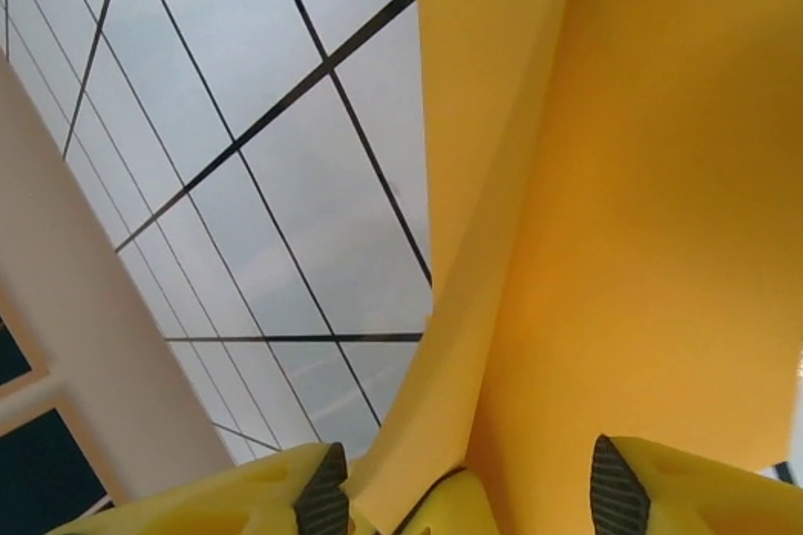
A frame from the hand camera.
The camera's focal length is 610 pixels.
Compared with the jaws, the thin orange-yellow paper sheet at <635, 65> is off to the right.
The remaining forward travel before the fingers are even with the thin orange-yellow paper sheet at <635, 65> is 5 cm.
